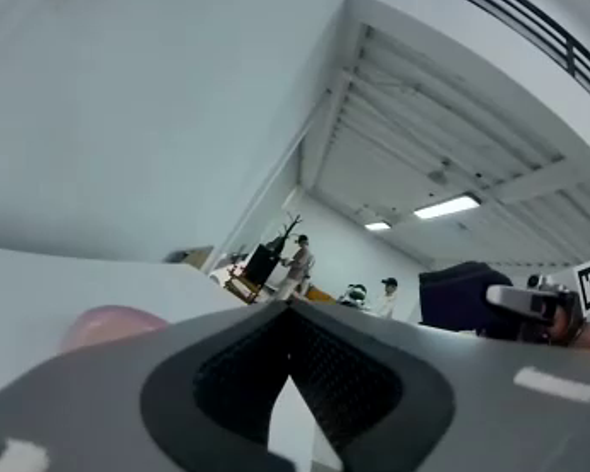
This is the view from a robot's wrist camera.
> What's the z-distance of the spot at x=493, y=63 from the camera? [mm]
Approx. 953 mm
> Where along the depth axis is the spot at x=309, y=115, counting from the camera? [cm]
Approx. 195.8 cm
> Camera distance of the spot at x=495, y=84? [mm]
Approx. 1042 mm
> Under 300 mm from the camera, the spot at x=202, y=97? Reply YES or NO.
NO
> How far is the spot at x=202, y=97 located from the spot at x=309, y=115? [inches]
Approx. 58.0 in
